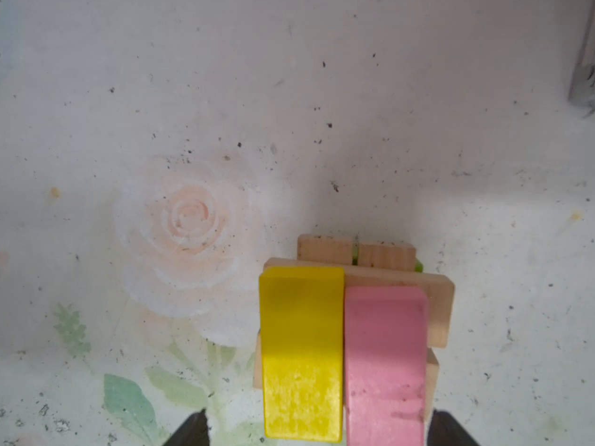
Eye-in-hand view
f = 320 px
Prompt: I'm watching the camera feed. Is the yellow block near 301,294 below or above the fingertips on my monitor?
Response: above

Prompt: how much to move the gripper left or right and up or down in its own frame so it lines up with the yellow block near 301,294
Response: 5 millimeters to the left; 25 millimeters up

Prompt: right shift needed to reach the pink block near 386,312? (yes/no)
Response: yes

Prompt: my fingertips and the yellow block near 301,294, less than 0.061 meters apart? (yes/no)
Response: yes

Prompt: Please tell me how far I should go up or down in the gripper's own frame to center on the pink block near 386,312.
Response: 21 millimeters up

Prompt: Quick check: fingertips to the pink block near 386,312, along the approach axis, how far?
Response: 26 millimeters

